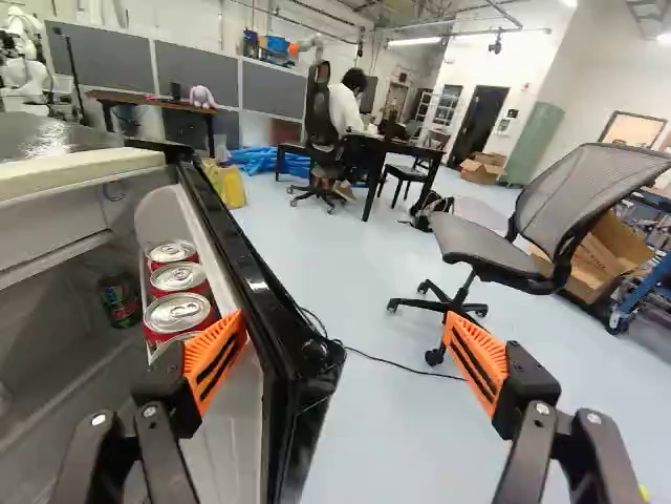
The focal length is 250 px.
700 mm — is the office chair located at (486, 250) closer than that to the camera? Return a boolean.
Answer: False
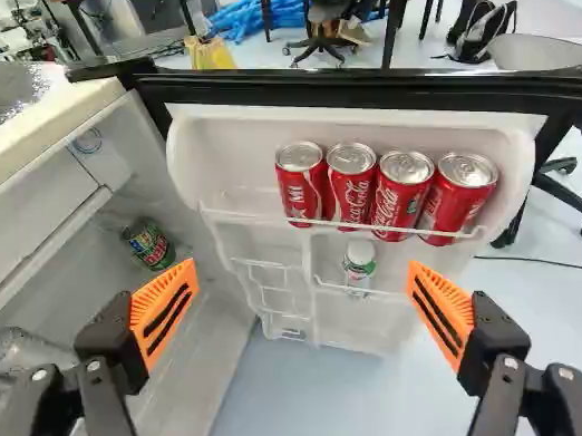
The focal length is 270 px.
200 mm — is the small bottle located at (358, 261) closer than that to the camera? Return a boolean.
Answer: False
